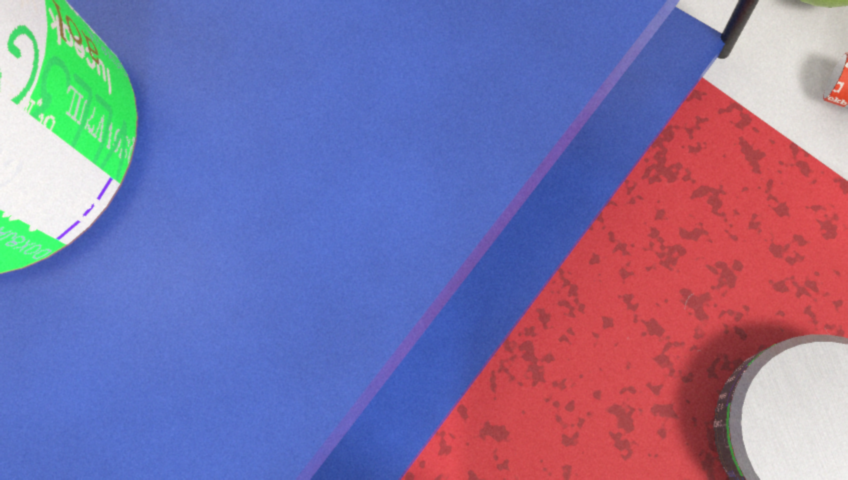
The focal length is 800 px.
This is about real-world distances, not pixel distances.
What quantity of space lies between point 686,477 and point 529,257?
0.13m

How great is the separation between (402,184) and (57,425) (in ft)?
0.33

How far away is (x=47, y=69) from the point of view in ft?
0.55

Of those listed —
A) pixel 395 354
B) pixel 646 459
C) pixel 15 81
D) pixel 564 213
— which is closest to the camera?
pixel 15 81

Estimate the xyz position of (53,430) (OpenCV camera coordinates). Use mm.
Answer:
(-89, 46, 191)

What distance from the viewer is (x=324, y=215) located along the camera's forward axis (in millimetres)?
200

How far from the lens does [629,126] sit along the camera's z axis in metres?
0.41

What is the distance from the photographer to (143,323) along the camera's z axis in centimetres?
19.7

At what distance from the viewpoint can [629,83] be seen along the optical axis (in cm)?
41.7

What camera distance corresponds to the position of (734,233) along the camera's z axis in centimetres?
40.2

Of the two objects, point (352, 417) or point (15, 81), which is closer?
point (15, 81)

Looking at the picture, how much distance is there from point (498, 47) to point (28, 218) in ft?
0.40

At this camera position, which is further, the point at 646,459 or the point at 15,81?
the point at 646,459

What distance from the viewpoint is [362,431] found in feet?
1.25

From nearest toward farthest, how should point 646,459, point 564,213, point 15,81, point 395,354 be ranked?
point 15,81
point 395,354
point 646,459
point 564,213

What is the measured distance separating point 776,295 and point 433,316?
25.5 centimetres

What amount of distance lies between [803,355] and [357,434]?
205 mm

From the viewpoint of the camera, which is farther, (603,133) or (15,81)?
(603,133)

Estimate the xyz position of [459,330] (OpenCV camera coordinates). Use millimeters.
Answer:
(17, 44, 389)

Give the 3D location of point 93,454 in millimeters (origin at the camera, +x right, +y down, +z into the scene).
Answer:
(-78, 51, 189)

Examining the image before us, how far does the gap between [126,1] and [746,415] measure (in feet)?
0.95

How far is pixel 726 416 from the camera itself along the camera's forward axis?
353 millimetres

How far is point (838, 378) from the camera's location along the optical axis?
345 millimetres
